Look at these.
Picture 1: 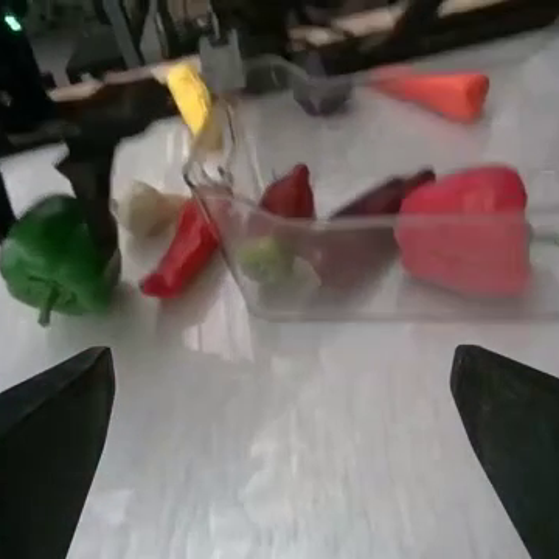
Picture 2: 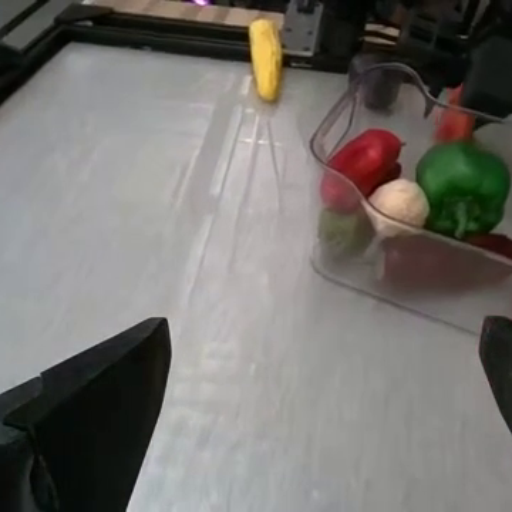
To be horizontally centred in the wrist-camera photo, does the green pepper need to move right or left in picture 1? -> right
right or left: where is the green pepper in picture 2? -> right
